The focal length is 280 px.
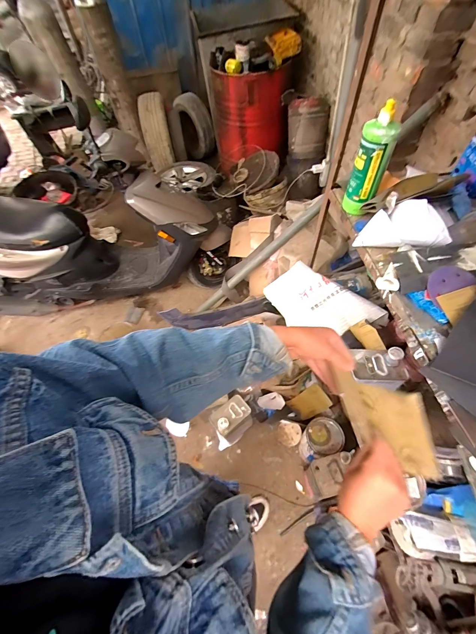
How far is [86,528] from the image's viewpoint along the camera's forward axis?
168mm

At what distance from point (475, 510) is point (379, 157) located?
93.5cm

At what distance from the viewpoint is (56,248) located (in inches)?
56.63

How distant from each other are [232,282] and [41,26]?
6.801 feet

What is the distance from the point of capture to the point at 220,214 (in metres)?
2.113

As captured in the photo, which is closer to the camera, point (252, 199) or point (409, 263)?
point (409, 263)

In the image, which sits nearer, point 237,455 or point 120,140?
point 120,140

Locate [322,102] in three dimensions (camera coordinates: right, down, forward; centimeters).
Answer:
(54.4, -137.7, 181.3)

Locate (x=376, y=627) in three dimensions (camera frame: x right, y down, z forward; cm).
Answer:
(47.2, 105.6, 96.0)

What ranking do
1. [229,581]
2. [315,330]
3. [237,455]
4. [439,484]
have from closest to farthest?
[229,581], [315,330], [439,484], [237,455]

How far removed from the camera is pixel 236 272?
156.6cm

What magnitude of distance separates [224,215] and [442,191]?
1.585 meters

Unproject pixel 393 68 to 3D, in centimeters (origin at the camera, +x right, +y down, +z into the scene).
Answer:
(60.3, -96.5, 109.2)

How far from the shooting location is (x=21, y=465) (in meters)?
0.172

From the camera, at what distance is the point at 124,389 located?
12.83 inches

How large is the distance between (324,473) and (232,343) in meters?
0.897

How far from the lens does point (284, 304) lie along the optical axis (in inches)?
44.16

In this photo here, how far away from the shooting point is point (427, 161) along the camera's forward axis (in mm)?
1129

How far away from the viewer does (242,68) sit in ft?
5.968

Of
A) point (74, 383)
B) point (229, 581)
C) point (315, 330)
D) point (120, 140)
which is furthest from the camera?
point (120, 140)

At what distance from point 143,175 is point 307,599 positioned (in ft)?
5.059

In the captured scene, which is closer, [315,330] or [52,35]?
[315,330]

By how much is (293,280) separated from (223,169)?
1.681m
